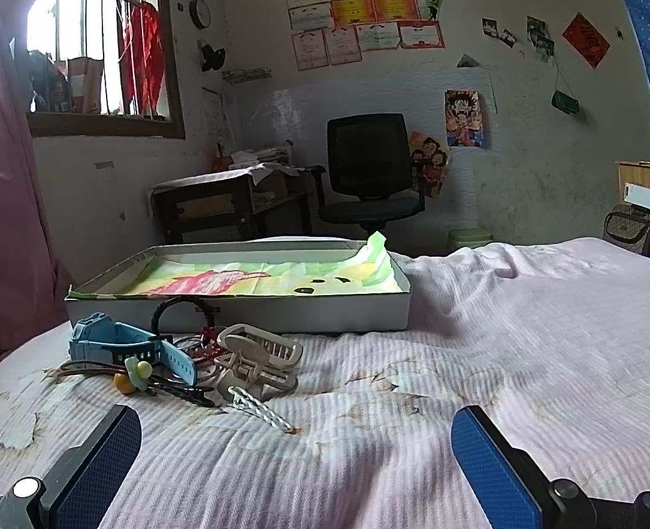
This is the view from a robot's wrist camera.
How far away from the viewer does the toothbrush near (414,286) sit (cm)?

Not in this picture

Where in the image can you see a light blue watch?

(117,346)

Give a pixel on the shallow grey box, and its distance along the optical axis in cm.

(242,313), 31.3 cm

